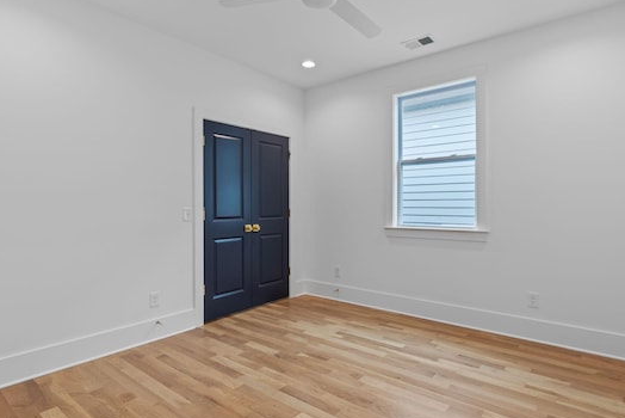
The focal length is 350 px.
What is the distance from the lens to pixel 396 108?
157 inches

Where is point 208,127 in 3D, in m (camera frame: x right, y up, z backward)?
(-1.07, 0.84, -3.68)

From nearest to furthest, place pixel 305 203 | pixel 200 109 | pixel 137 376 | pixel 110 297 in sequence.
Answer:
pixel 137 376 < pixel 110 297 < pixel 200 109 < pixel 305 203

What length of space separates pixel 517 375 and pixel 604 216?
1456 mm

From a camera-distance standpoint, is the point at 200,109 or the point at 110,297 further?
the point at 200,109

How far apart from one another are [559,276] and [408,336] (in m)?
1.39

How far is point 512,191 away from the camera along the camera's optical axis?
3.14 m

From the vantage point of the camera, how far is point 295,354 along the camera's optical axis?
9.32 ft

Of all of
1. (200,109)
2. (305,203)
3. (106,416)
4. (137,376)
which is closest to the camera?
(106,416)

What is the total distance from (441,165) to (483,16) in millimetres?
1397

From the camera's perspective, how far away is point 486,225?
130 inches

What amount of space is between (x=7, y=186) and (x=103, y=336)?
51.4 inches

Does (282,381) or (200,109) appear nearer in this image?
(282,381)

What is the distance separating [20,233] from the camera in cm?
256

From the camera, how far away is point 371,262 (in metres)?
4.15

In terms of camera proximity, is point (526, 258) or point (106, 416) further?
point (526, 258)

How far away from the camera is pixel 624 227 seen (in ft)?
8.59

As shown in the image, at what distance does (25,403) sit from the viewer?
2.23 m

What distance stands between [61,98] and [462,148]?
3513 millimetres

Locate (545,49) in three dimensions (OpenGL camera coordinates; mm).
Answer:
(2024, 1379, -2951)

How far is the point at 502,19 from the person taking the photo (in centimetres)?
293

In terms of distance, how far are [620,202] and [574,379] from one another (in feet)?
4.59

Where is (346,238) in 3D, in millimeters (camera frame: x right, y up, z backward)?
(436, -367, -4392)
